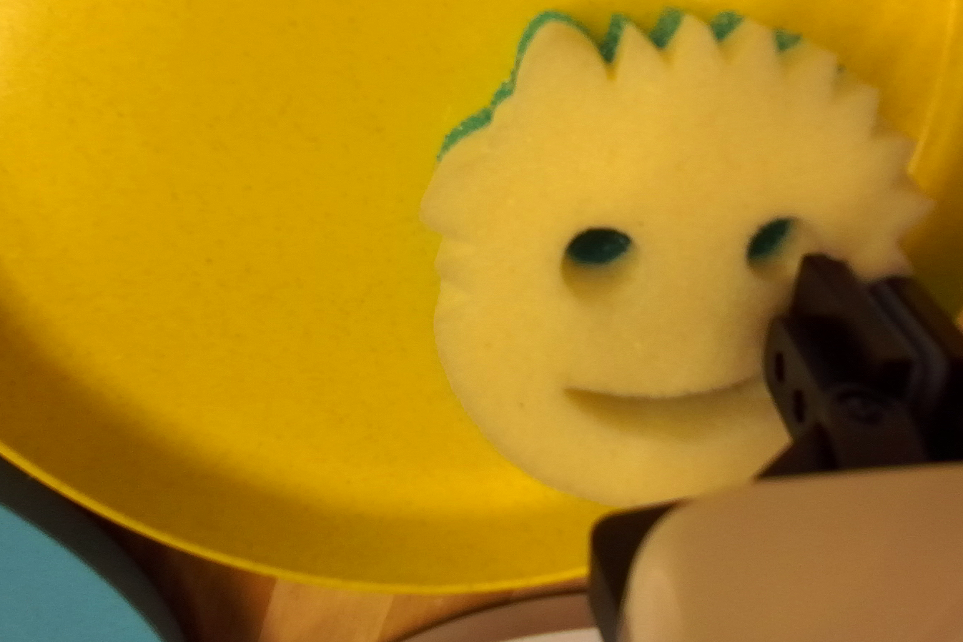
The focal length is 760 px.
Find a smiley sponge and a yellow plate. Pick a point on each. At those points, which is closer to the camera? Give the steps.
Smiley sponge: pixel (678, 155), depth ~ 13.6 cm
Yellow plate: pixel (158, 112), depth ~ 15.6 cm
Compare the depths: 13.6 < 15.6
Closer to the camera: smiley sponge
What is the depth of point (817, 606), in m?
0.066
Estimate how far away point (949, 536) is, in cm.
7.1
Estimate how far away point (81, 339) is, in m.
0.177
